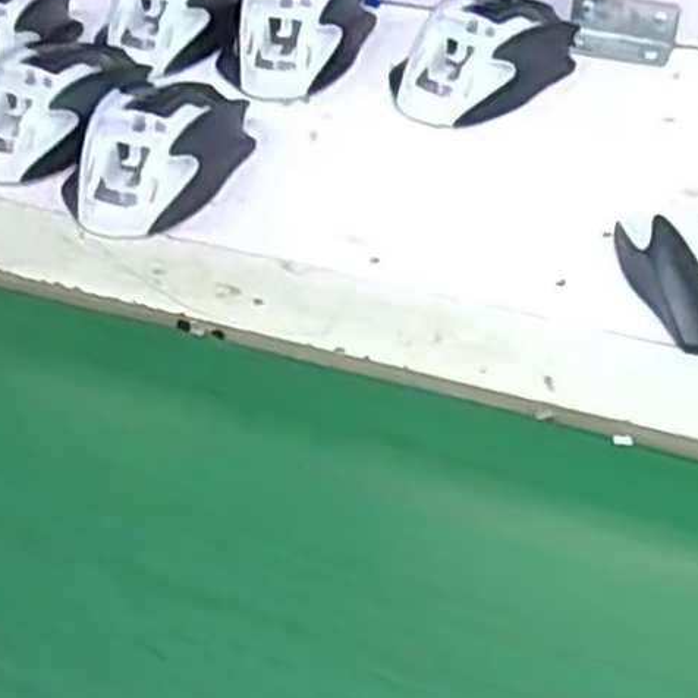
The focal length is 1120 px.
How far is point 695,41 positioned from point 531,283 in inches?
8.91

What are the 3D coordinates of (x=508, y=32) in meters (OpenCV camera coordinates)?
(0.084, -0.166, 0.605)

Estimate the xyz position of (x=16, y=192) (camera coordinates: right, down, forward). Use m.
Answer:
(-0.167, -0.078, 0.567)

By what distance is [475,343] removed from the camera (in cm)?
47.7

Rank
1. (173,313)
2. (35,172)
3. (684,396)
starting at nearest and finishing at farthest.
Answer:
(684,396)
(173,313)
(35,172)

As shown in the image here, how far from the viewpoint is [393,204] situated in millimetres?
548

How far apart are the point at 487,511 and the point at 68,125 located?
30.9cm

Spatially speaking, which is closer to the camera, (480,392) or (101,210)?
(480,392)

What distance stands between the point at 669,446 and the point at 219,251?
0.224 m

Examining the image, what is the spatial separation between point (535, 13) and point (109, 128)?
240 millimetres

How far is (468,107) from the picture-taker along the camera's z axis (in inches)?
23.39

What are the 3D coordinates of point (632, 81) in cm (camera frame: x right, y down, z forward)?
(15.4, -14.5, 62.4)

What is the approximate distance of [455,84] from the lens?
0.600 meters

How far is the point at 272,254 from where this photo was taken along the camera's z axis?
1.711 ft

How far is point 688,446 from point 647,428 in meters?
0.017

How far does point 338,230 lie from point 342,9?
181mm

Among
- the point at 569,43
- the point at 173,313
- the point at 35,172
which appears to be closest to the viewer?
the point at 173,313

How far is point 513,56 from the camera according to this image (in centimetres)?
59.5

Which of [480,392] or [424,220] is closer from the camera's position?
[480,392]

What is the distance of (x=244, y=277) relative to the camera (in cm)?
51.4

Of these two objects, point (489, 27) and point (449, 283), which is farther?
point (489, 27)

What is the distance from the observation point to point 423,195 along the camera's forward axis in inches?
21.76

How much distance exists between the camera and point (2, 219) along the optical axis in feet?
1.813
